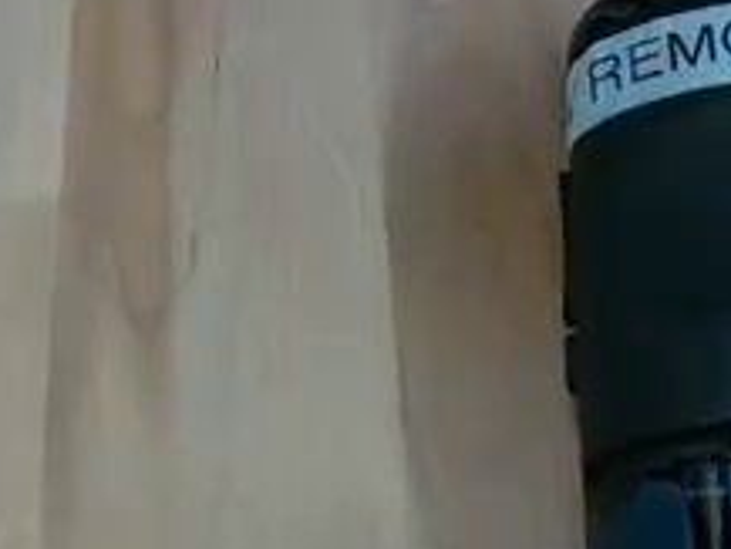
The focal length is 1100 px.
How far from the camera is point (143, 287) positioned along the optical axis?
16.0cm

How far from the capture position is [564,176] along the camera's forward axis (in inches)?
6.07

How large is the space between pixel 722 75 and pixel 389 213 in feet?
0.166

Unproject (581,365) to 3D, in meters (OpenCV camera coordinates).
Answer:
(0.026, 0.011, 0.129)

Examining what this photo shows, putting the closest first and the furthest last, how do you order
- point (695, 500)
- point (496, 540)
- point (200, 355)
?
point (695, 500) → point (496, 540) → point (200, 355)

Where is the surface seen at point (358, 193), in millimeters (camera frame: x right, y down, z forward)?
(0, -11, 161)

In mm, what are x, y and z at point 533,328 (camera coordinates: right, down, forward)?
(23, 7, 145)

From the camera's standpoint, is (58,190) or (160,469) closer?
(160,469)

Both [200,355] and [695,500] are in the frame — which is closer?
[695,500]

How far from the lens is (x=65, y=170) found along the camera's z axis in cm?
17.2

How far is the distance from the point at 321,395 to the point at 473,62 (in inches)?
2.24

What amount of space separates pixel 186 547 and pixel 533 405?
0.046 metres

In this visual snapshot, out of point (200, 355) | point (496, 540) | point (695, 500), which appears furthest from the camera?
point (200, 355)

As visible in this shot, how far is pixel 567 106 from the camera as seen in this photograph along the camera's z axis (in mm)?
148

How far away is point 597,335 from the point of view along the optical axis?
5.00 inches

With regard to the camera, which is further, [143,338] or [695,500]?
[143,338]

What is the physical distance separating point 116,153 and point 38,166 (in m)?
0.011

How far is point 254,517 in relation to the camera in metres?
0.140

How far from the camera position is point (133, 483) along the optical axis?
146 millimetres

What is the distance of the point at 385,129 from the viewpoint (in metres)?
0.166

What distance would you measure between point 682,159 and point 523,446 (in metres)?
0.041

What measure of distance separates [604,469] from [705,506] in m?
0.020

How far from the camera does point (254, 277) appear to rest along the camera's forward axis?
6.20 inches
